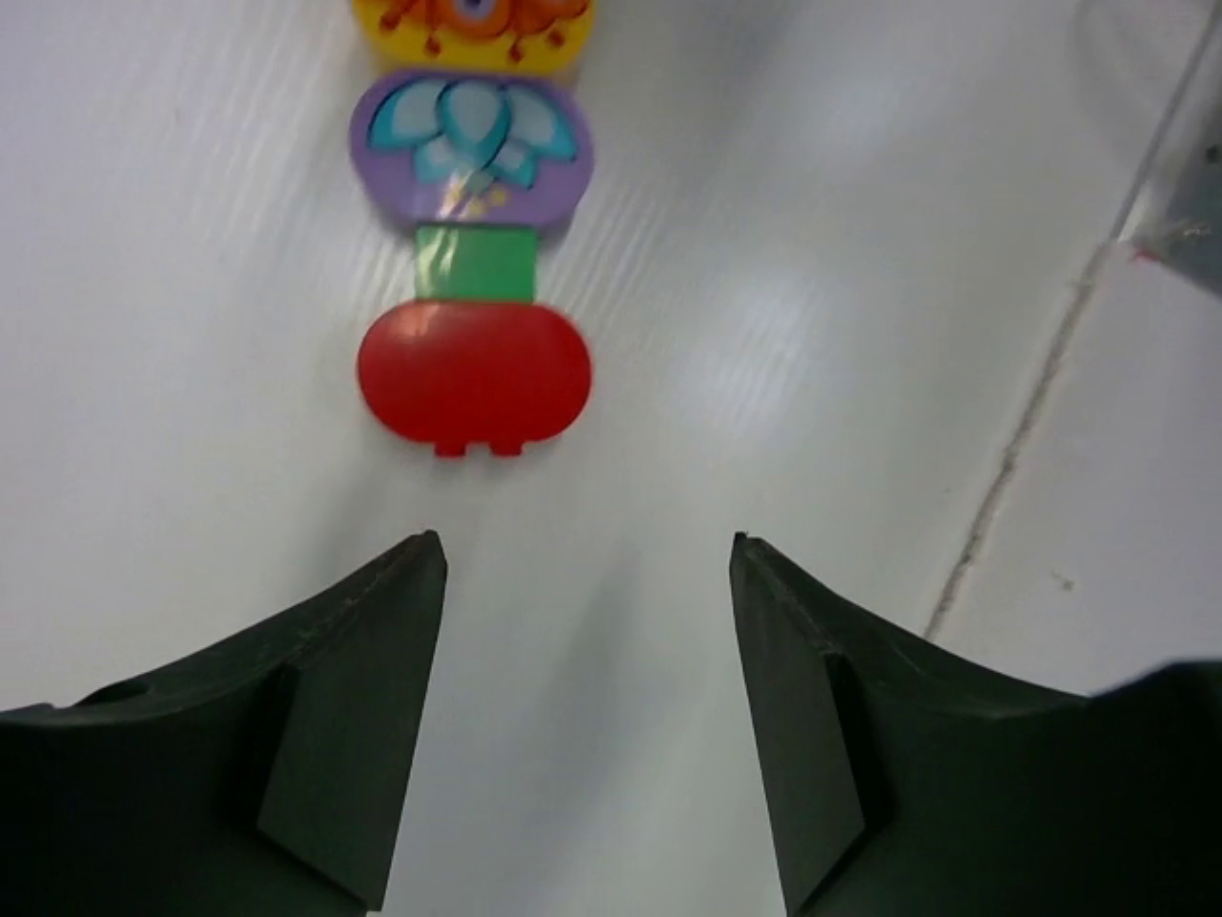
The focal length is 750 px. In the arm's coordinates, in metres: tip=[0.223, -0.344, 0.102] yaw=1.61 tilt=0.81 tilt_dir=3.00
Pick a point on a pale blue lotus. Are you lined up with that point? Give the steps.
Pale blue lotus: pixel (472, 144)
Going straight down, the gripper lands at: (543, 494)
Offset right in the picture ≈ -0.019 m
Offset up in the picture ≈ 0.097 m
Picture right, in the arm's axes = (cos(yaw), sin(yaw)) = (cos(1.61), sin(1.61)) = (-0.039, 0.999)
Picture up, in the arm's axes = (-sin(yaw), cos(yaw)) = (-0.999, -0.039)
Move = offset right × picture right + offset up × picture up = -0.019 × (-0.039, 0.999) + 0.097 × (-0.999, -0.039) = (-0.096, -0.023) m
New position = tip + move = (0.223, -0.344) + (-0.096, -0.023) = (0.127, -0.367) m
Distance to move = √((-0.096)² + (-0.023)²) = 0.099 m
Lined up (within 0.02 m)? 0.099 ≥ 0.02, so no
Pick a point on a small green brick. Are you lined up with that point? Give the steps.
Small green brick: pixel (474, 260)
Going straight down, the gripper lands at: (543, 494)
Offset right in the picture ≈ -0.019 m
Offset up in the picture ≈ 0.068 m
Picture right, in the arm's axes = (cos(yaw), sin(yaw)) = (cos(1.61), sin(1.61)) = (-0.039, 0.999)
Picture up, in the arm's axes = (-sin(yaw), cos(yaw)) = (-0.999, -0.039)
Move = offset right × picture right + offset up × picture up = -0.019 × (-0.039, 0.999) + 0.068 × (-0.999, -0.039) = (-0.067, -0.022) m
New position = tip + move = (0.223, -0.344) + (-0.067, -0.022) = (0.156, -0.366) m
Distance to move = √((-0.067)² + (-0.022)²) = 0.071 m
Lined up (within 0.02 m)? 0.071 ≥ 0.02, so no
